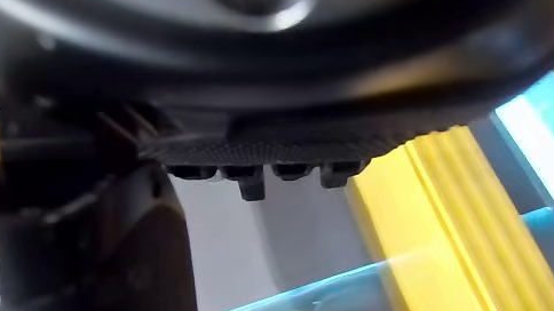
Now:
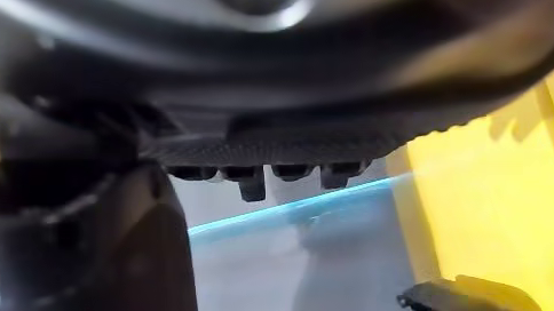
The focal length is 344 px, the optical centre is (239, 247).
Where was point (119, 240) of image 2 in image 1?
on the gripper
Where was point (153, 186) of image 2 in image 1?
on the gripper
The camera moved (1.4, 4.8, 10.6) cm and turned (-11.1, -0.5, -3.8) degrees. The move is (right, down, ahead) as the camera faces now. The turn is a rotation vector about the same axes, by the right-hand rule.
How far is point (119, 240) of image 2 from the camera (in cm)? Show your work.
Match in image 1: it moves with the camera, so can't triangulate
Depth by eye ≈ 5.4 cm
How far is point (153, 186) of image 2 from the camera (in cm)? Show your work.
Match in image 1: it moves with the camera, so can't triangulate
Depth by eye ≈ 6.5 cm
